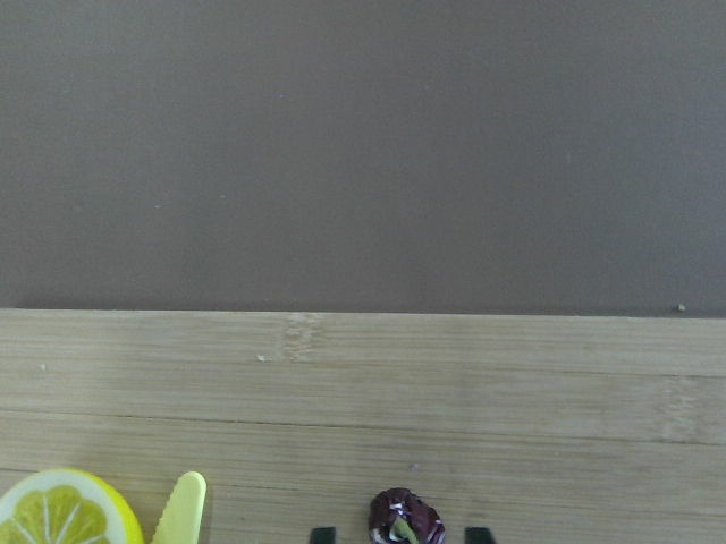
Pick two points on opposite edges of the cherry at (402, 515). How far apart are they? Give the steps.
True size ≈ 2.3 cm
Opposite edges: (369, 515), (438, 515)
Apparent size = 438 - 369 = 69 px
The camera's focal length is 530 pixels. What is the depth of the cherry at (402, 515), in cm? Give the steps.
Depth = focal length · true size / apparent size = 530 · 2.3 / 69 = 17.7 cm
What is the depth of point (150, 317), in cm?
20.9
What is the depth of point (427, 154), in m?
0.23
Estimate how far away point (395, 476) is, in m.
0.18
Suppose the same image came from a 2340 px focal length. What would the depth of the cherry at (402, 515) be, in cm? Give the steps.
Depth = focal length · true size / apparent size = 2340 · 2.3 / 69 = 78.0 cm
